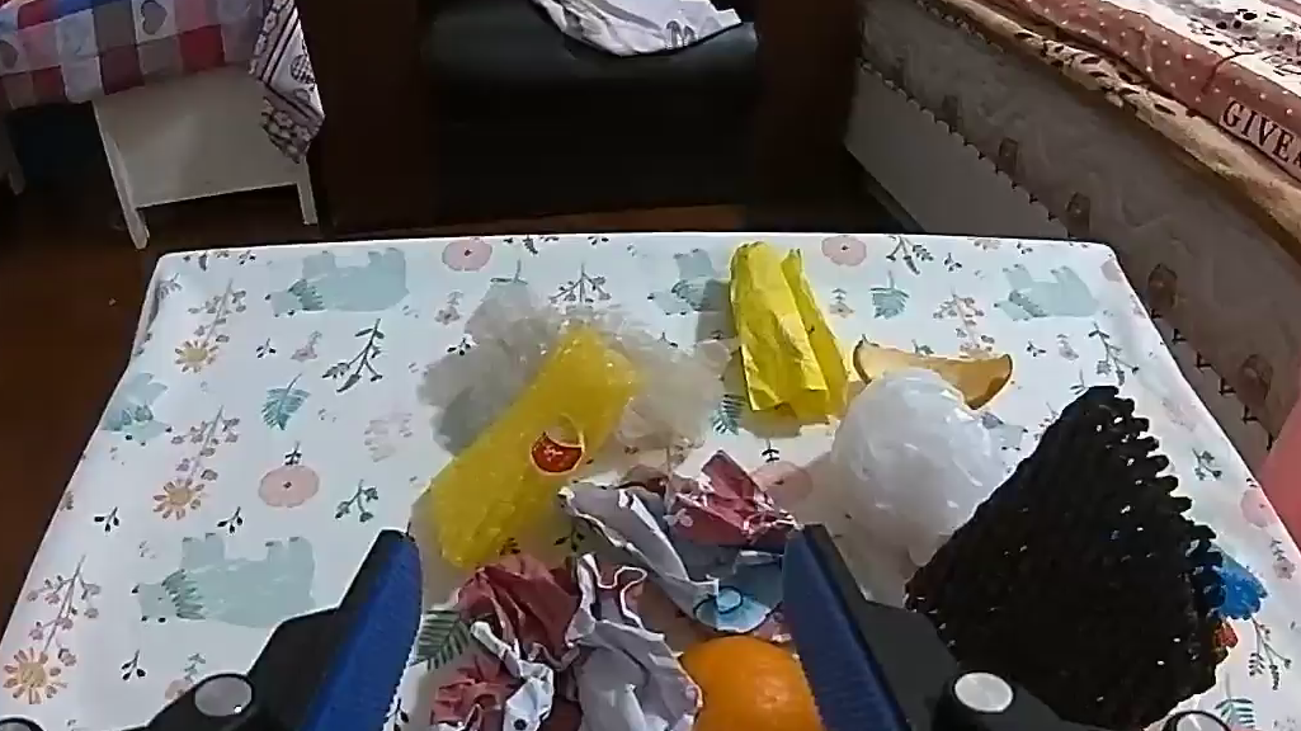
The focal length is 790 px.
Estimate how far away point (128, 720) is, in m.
0.192
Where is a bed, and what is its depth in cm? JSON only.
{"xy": [1248, 84], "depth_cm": 57.1}
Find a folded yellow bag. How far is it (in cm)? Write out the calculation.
Pixel: (778, 331)
Endpoints: (735, 340), (831, 327)
Size in the image = sqrt((831 - 735)**2 + (340 - 327)**2) = 97 px
Actual size ~ 4.0 cm
Depth = focal length * actual size / size in the image = 790 * 4.0 / 97 = 32.6 cm
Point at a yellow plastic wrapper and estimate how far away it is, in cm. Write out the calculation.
Pixel: (518, 458)
Endpoints: (442, 560), (624, 353)
Size in the image = sqrt((624 - 442)**2 + (560 - 353)**2) = 276 px
Actual size ~ 8.7 cm
Depth = focal length * actual size / size in the image = 790 * 8.7 / 276 = 24.9 cm
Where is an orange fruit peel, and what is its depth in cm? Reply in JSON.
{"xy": [749, 699], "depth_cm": 18.4}
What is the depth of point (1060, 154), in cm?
82.3
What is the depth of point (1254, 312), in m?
0.558
